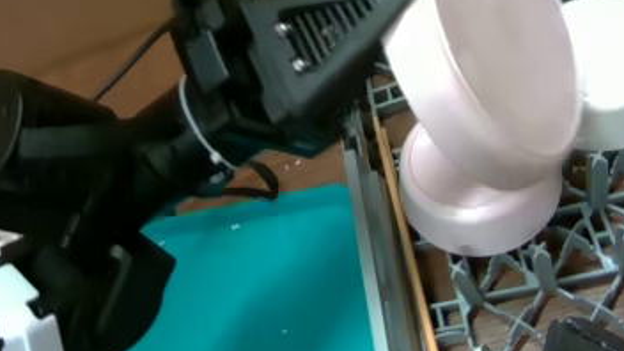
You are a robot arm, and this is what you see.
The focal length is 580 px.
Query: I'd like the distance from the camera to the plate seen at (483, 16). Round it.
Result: The camera is 29cm from the plate seen at (483, 16).
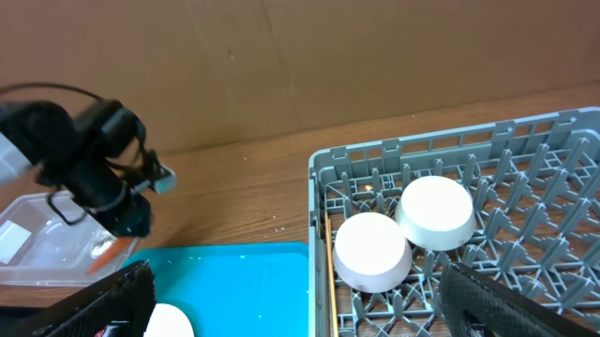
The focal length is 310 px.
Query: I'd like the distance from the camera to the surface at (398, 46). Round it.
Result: The camera is 61cm from the surface at (398, 46).
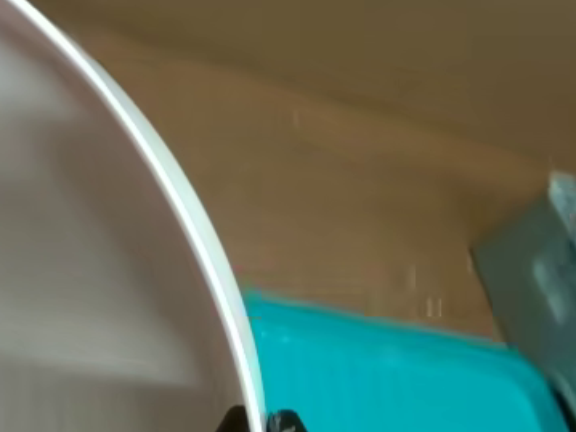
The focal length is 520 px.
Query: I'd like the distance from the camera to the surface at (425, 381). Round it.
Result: The camera is 41cm from the surface at (425, 381).
